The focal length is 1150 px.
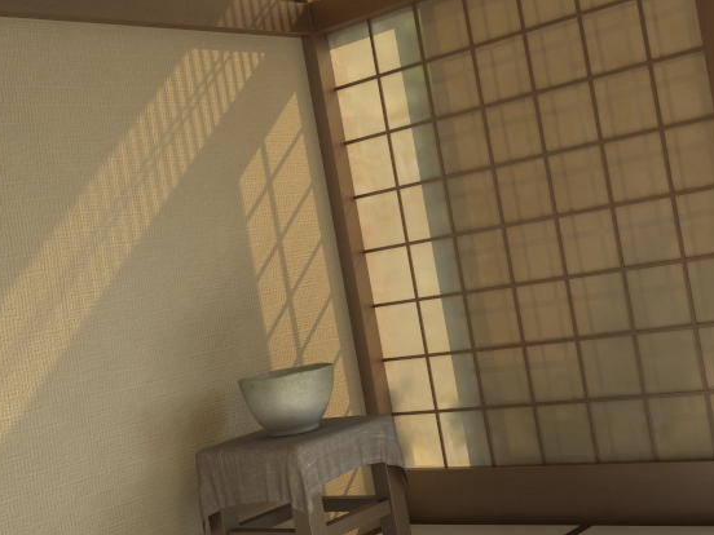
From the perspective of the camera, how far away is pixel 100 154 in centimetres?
428

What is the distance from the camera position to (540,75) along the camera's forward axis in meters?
4.53

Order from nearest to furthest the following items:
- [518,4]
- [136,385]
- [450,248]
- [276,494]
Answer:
[276,494], [136,385], [518,4], [450,248]

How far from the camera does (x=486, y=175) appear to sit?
474 cm

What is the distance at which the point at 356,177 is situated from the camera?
5199 millimetres

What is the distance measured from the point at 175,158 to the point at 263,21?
79 centimetres

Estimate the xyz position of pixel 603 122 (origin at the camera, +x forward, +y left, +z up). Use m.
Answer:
(4.37, -0.95, 0.56)

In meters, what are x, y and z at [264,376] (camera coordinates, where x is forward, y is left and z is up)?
(4.42, 0.35, -0.42)

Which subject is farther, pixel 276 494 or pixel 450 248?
pixel 450 248

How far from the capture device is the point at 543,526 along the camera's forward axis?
4.57 metres

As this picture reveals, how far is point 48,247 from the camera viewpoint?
13.3 feet

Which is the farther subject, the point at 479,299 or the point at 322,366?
the point at 479,299

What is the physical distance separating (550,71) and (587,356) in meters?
1.14

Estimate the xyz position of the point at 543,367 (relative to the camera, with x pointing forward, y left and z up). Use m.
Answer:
(4.67, -0.77, -0.41)

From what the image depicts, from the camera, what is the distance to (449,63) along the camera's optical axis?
15.8 feet

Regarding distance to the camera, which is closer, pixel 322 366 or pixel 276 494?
pixel 276 494

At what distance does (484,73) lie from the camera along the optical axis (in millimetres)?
4696

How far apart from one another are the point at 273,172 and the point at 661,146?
1660 mm

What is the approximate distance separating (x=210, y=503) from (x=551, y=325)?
1.52 meters

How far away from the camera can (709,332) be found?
13.7 feet

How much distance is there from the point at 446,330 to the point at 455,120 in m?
0.90

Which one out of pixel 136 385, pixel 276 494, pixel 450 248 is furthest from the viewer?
pixel 450 248

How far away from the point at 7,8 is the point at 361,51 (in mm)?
1646
